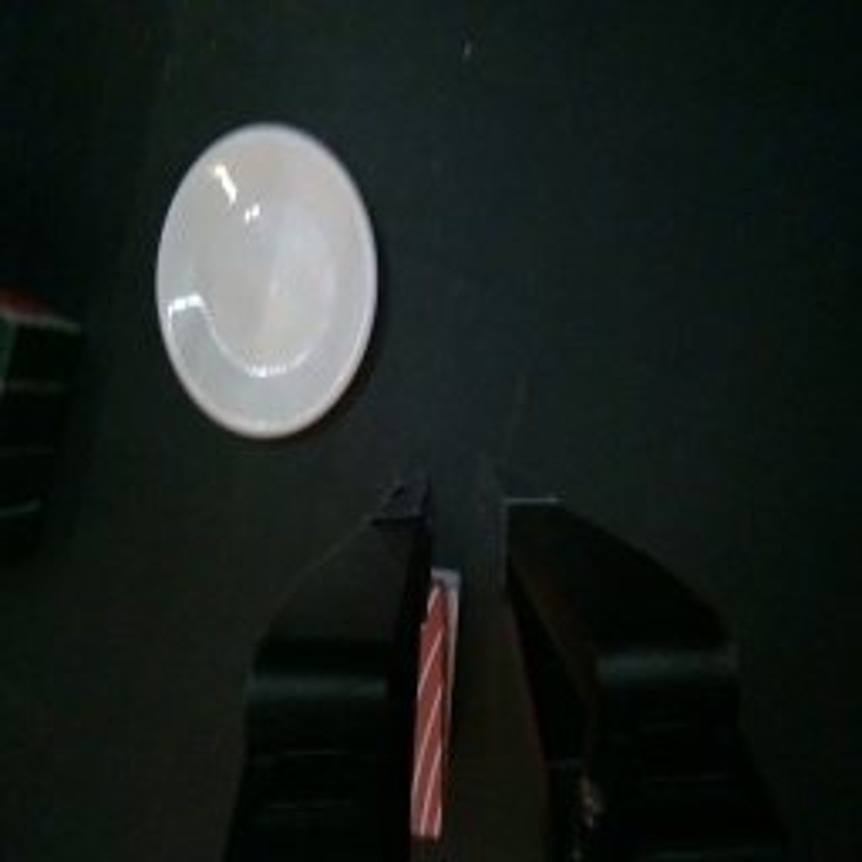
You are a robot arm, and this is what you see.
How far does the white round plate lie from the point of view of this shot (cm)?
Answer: 22.8
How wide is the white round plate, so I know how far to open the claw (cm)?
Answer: 9.7
